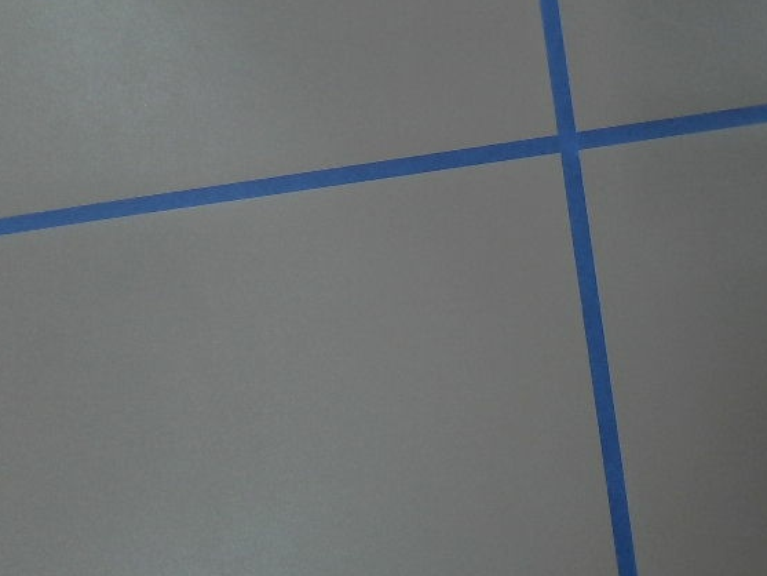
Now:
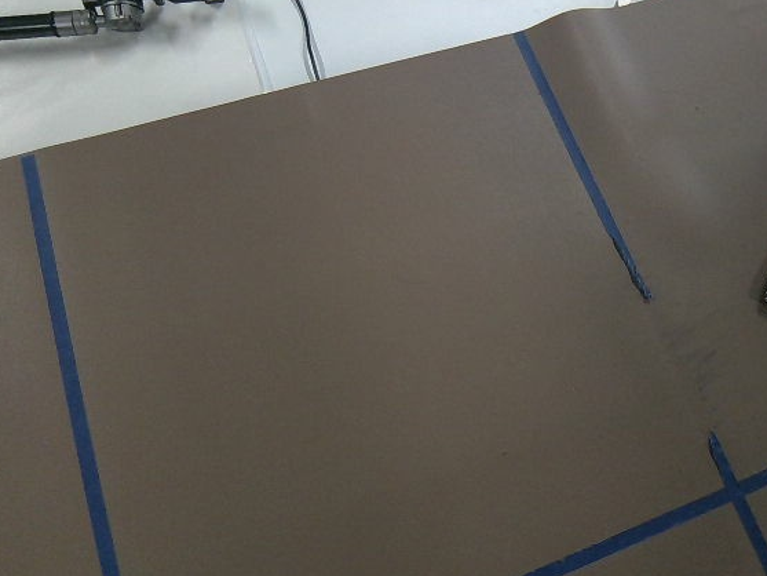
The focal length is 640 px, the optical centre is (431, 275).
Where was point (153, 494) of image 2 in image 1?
out of view
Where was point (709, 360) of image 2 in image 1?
out of view
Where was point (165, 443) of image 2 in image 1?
out of view
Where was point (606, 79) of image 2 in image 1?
out of view
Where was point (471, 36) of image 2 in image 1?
out of view
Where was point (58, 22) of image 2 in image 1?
out of view
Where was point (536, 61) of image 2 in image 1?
out of view
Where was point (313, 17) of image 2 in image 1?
out of view
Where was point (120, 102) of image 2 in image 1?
out of view
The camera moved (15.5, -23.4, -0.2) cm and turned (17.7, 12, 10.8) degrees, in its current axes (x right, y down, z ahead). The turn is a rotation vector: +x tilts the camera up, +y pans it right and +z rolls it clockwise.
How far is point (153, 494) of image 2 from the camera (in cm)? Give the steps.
Same point in image 1: out of view, so can't triangulate
Depth by eye ≈ 41.0 cm
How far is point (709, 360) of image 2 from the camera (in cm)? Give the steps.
Same point in image 1: out of view, so can't triangulate
Depth by eye ≈ 47.5 cm
